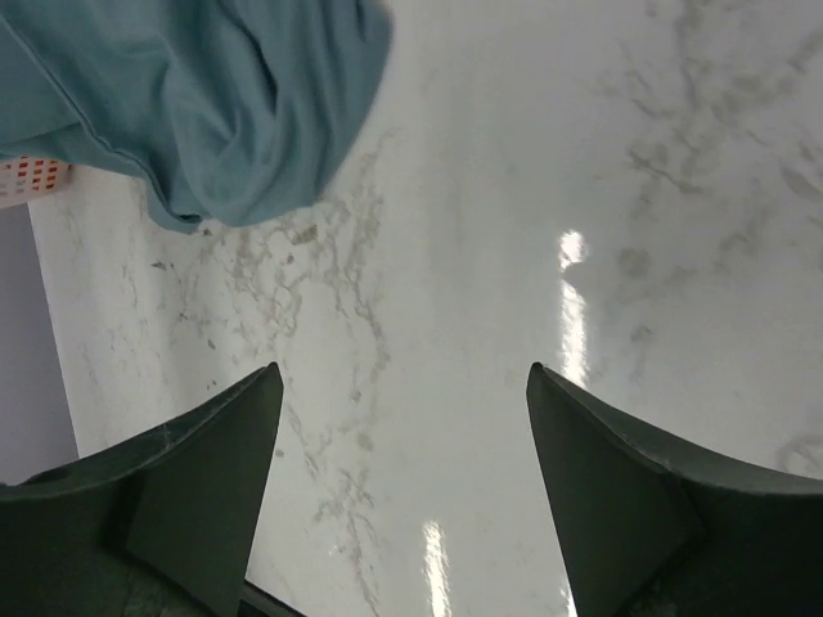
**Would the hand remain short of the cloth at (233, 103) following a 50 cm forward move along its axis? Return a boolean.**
False

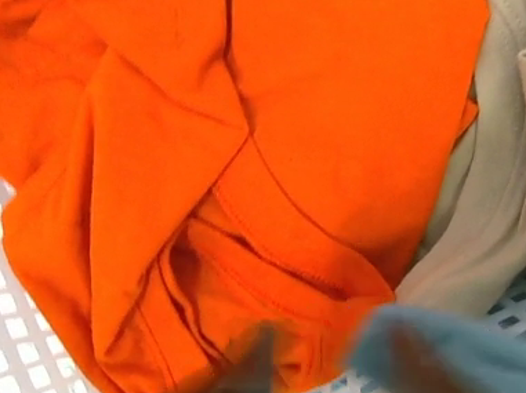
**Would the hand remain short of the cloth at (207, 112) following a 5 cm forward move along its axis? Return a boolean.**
True

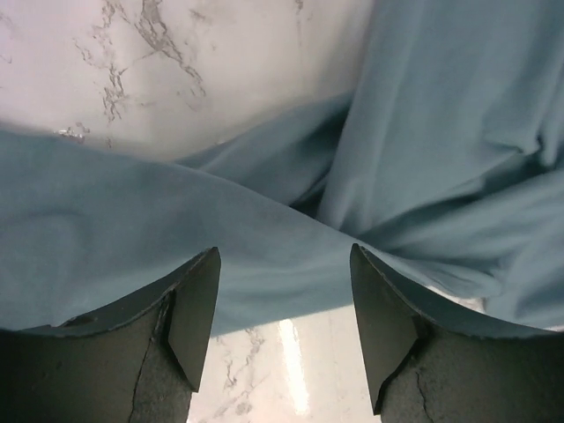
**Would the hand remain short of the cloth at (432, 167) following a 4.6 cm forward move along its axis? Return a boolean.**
True

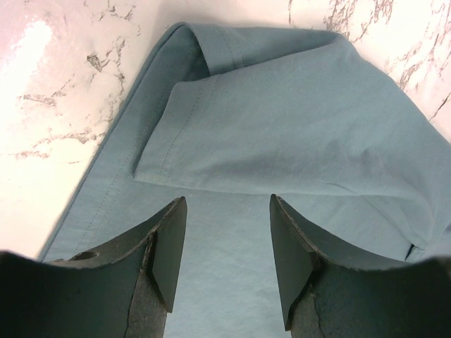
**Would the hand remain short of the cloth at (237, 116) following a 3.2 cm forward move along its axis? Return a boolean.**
True

